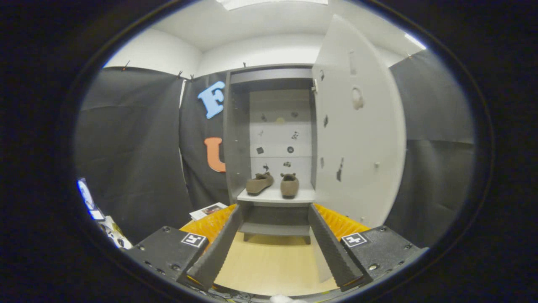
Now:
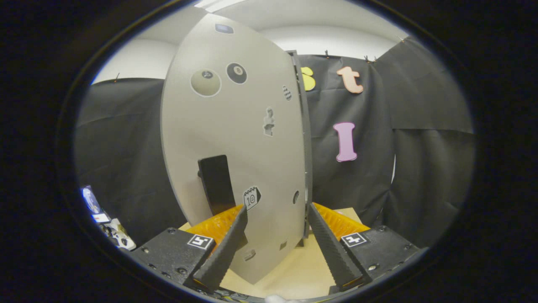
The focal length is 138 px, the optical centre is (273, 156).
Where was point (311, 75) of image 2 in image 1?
hidden
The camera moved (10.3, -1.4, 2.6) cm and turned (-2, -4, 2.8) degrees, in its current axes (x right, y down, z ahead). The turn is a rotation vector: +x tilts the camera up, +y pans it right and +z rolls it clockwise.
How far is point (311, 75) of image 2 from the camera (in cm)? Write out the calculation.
Same point in image 1: hidden, so can't triangulate
Depth by eye ~ 85.5 cm
